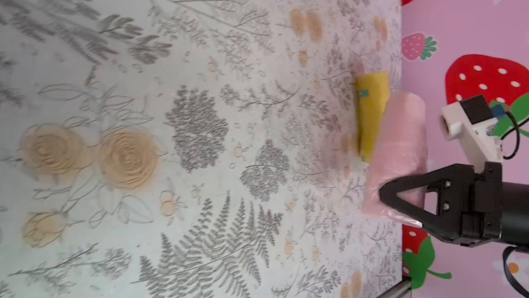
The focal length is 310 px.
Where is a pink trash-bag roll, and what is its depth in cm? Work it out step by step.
Location: (399, 152)
Edges: (372, 154), (426, 161)
Apparent size = √((426 - 372)² + (161 - 154)²) = 54 px
Actual size ≈ 5.8 cm
Distance = focal length · actual size / apparent size = 310 · 5.8 / 54 = 33.3 cm
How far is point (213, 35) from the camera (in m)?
0.265
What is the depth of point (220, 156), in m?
0.266
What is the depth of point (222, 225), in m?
0.264
